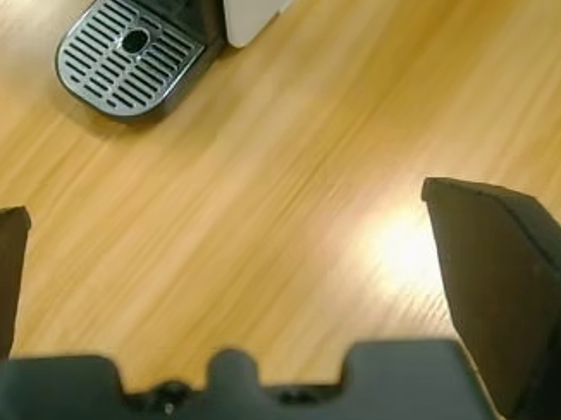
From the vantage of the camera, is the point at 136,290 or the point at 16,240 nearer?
the point at 16,240

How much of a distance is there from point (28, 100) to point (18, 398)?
1.130 feet

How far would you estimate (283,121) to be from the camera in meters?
0.35

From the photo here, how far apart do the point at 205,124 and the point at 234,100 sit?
1.03 inches

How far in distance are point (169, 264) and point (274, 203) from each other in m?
0.08

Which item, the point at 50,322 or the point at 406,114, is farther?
the point at 406,114

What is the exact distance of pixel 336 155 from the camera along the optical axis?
34.0 centimetres

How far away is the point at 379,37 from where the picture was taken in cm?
36.9

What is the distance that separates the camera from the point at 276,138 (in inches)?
13.51

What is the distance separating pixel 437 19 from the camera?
37.4 centimetres

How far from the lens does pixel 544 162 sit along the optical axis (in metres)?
0.34

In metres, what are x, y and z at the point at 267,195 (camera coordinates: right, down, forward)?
(-0.009, -0.009, 0.331)

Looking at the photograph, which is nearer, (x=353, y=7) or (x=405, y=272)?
(x=405, y=272)

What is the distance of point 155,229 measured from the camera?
0.32 meters

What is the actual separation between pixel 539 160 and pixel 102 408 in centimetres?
34.8

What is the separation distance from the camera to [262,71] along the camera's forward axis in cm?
35.8

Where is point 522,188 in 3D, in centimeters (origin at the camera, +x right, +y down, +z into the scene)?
(14.9, -1.3, 33.7)

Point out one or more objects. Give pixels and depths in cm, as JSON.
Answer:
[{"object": "drip grate", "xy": [126, 55], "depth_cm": 33.1}]
